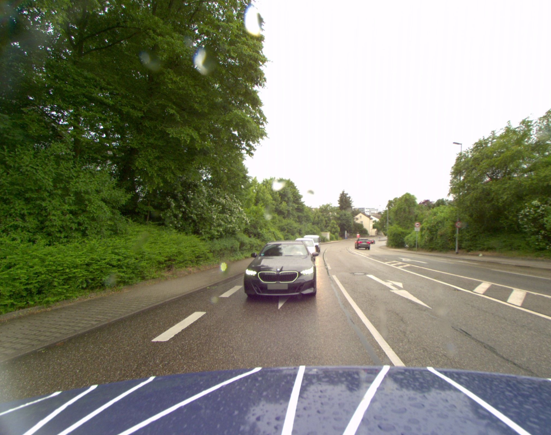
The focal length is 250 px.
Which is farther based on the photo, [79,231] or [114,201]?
[114,201]

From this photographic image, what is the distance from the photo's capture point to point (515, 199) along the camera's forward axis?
14634 millimetres

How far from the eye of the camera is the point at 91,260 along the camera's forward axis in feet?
21.8

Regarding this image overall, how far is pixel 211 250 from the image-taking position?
12.7 m

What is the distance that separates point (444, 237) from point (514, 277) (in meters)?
15.7

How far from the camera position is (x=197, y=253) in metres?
11.1

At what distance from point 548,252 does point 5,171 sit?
2344 centimetres

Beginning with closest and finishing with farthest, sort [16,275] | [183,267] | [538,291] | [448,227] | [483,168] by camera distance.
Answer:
[16,275] → [538,291] → [183,267] → [483,168] → [448,227]

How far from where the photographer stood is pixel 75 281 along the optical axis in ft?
20.2

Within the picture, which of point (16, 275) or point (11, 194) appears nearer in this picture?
point (16, 275)

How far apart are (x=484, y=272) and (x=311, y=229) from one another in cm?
4695

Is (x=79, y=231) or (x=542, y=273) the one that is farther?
(x=542, y=273)

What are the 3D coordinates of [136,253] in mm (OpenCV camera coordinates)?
(-4070, 1124, 7876)

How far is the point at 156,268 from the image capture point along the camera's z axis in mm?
8869

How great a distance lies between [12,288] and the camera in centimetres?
525

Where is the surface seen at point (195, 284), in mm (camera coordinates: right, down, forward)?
(-2760, 2377, 8946)

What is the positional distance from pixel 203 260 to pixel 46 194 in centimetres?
622

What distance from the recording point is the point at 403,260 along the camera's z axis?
17.5 metres

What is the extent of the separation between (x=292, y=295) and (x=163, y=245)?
20.1 feet

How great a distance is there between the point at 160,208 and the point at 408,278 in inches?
540

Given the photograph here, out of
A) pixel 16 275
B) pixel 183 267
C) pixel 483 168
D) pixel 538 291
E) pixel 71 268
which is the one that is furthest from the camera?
pixel 483 168

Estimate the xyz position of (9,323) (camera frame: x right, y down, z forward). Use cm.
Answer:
(-496, 203, 513)

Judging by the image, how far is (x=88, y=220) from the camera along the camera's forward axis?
281 inches
